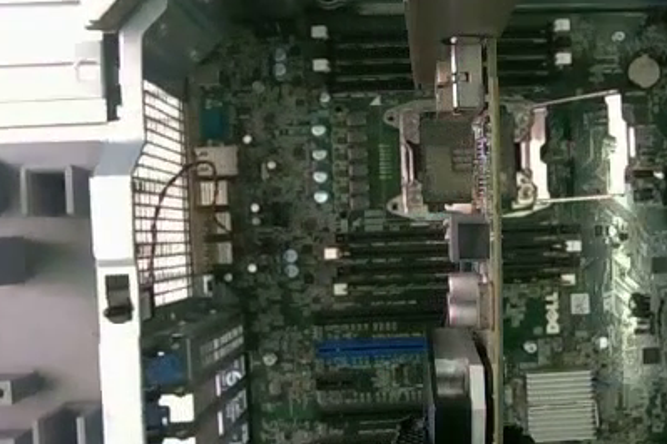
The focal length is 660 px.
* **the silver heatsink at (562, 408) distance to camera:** 41.5 centimeters.
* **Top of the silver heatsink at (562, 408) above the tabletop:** 1.9 centimeters.
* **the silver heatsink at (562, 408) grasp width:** 4.1 centimeters.
